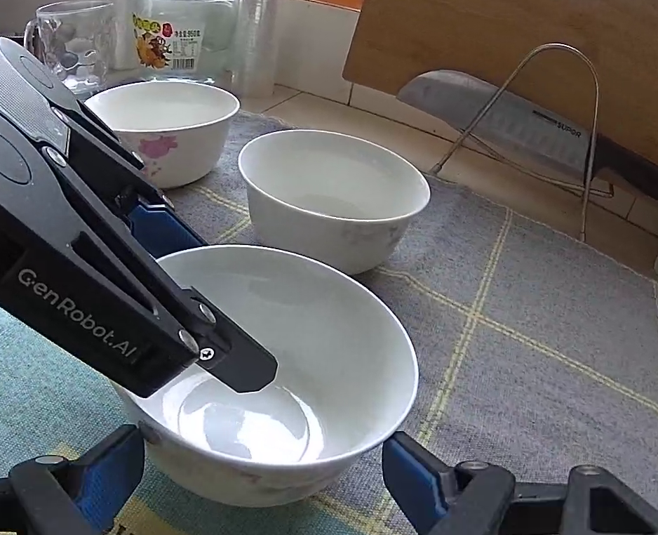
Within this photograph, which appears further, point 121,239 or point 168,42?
point 168,42

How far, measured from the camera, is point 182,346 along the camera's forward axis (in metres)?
0.12

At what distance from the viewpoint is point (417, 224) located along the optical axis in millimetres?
374

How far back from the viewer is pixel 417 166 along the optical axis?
0.46 m

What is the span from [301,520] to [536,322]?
0.20 metres

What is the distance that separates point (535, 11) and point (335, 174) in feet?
0.82

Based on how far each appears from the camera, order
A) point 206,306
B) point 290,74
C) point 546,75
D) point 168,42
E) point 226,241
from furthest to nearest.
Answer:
point 290,74 > point 168,42 > point 546,75 > point 226,241 > point 206,306

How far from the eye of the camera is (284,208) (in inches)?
10.12

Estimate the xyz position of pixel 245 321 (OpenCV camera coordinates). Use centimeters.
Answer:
(-3.2, 2.0, 19.7)

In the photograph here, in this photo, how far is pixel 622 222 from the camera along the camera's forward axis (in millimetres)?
480

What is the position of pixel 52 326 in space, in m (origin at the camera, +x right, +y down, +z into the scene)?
(-0.057, 0.012, 0.098)

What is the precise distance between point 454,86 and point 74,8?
389mm

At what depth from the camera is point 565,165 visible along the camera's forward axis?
0.42 m

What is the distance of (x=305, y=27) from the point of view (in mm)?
534

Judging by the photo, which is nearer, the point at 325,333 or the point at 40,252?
the point at 40,252

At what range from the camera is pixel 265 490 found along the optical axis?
127 mm

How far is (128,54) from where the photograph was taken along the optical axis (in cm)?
53.4

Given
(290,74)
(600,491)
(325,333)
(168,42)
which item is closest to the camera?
(600,491)

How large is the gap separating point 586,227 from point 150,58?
1.514ft

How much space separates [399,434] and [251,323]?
0.08 metres

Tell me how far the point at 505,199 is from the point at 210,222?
0.27 meters

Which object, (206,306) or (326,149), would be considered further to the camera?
(326,149)

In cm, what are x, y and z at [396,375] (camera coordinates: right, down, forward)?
(2.2, 3.5, 16.7)
